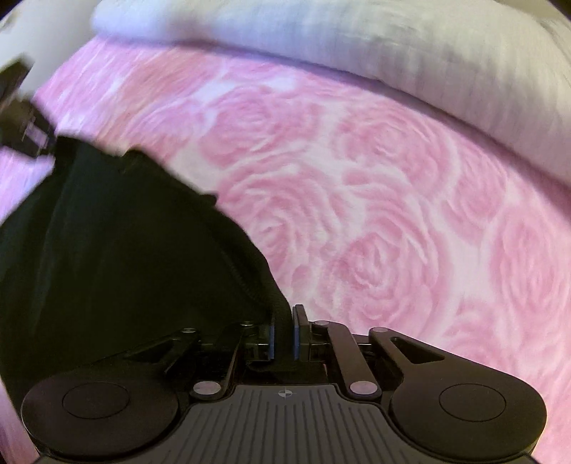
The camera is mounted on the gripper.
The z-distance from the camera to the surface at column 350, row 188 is 7.8 in.
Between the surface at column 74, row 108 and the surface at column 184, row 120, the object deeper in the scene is the surface at column 74, row 108.
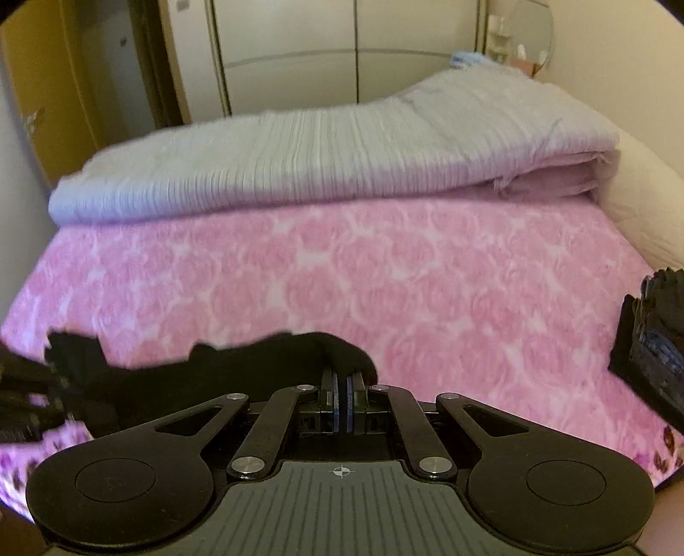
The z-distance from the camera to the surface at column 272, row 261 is 26.2 in.
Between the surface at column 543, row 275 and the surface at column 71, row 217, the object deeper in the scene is the surface at column 71, row 217.
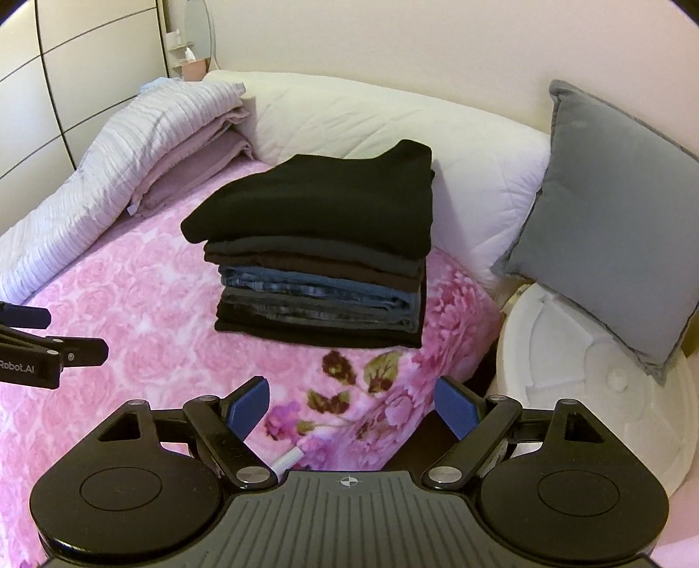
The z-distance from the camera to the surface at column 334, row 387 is 17.4 in.
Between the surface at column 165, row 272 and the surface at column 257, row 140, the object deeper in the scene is the surface at column 257, row 140.
